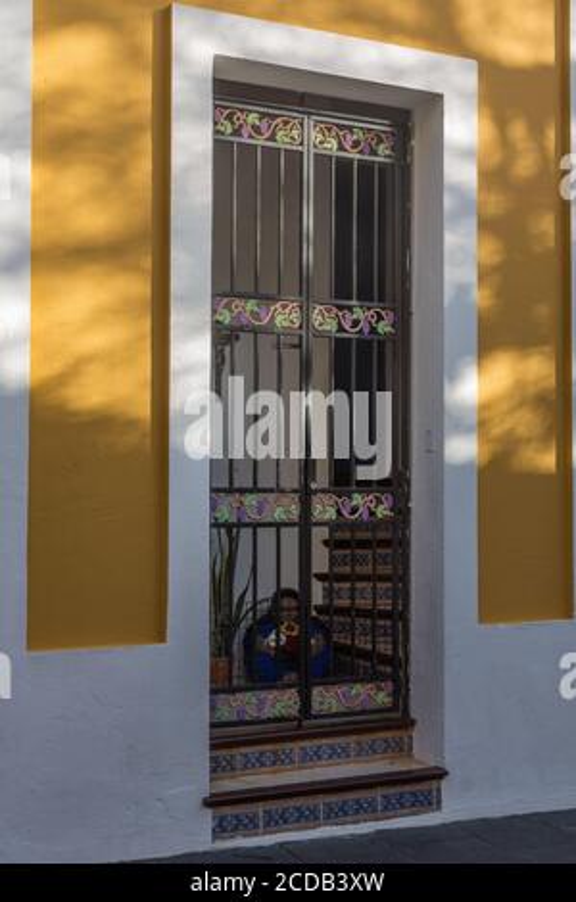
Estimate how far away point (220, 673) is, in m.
5.855
